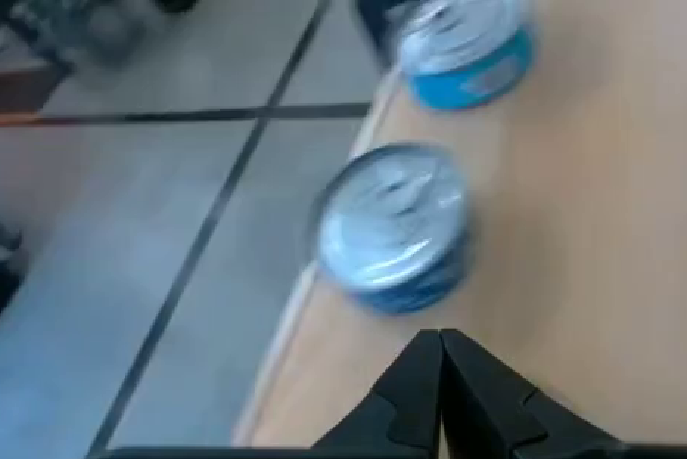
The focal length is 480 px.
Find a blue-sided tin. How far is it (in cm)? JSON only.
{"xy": [394, 211], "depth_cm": 22.8}
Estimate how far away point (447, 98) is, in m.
0.267
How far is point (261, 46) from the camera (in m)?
2.188
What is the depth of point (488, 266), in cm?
23.1
